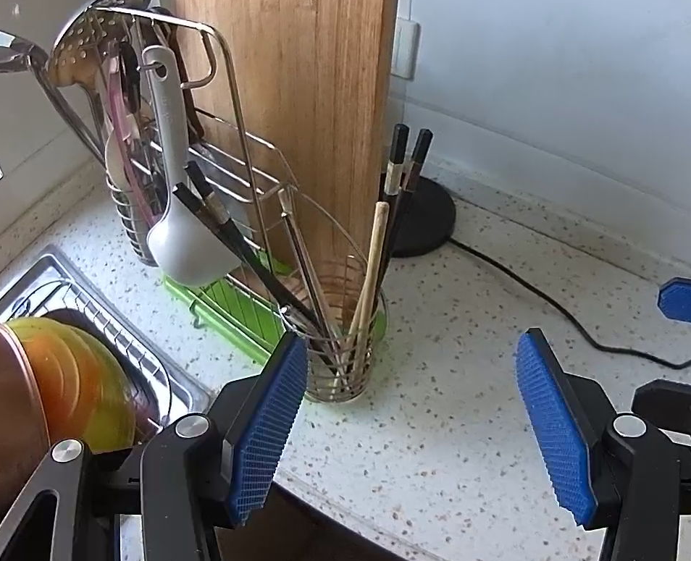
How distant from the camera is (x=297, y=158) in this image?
0.364m

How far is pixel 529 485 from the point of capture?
1.301 feet

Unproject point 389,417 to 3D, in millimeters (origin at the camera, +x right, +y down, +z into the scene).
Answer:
(43, 145, 457)

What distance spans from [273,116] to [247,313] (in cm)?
23.0

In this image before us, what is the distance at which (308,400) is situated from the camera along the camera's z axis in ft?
1.553

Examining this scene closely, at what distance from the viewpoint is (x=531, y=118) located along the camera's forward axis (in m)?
0.510

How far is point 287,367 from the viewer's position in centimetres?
10.9

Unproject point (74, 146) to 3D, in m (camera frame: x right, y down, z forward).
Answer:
(-0.475, -0.213, 0.646)

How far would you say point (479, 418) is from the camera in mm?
448

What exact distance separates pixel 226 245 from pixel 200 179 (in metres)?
0.049

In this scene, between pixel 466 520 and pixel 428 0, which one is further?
pixel 428 0

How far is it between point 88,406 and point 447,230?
0.516m

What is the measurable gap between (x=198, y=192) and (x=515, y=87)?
16.90 inches

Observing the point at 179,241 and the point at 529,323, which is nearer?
the point at 179,241

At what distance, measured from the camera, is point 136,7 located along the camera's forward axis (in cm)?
25.9

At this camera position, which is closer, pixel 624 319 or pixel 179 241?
pixel 179 241

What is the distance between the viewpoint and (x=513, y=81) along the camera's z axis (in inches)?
19.29
